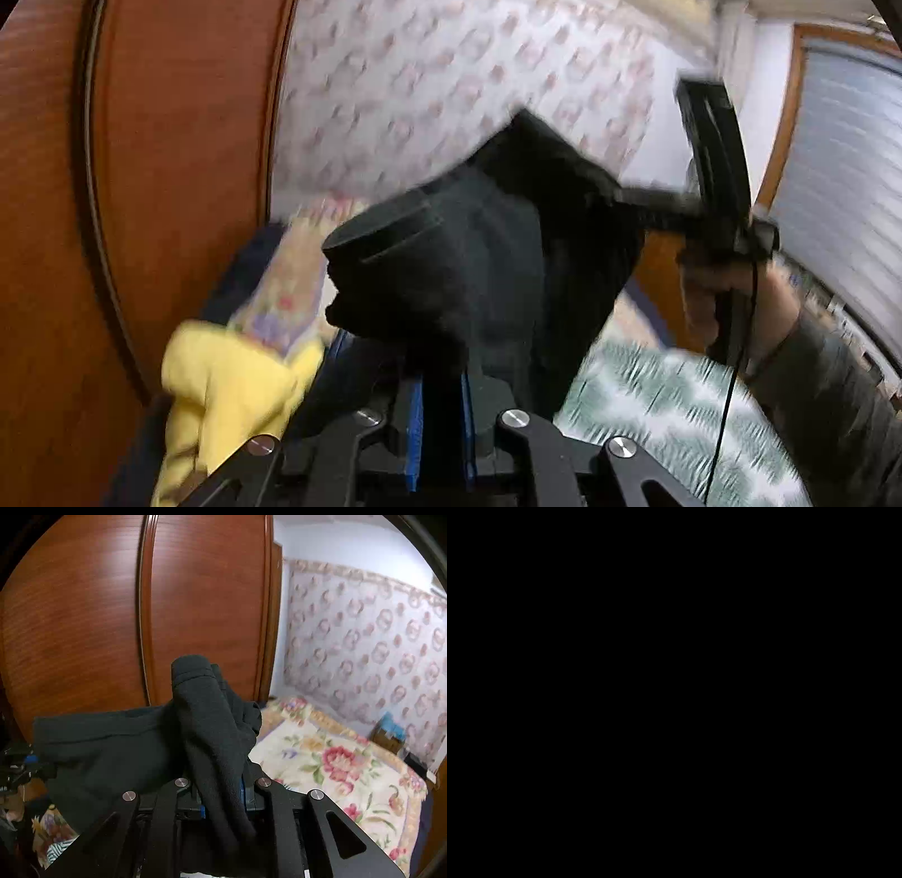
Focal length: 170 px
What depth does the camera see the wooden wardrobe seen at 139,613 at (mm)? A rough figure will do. 573 mm
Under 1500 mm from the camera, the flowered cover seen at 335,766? Yep
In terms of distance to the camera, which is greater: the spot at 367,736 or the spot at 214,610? The spot at 367,736
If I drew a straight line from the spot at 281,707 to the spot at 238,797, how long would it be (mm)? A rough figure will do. 1016 mm
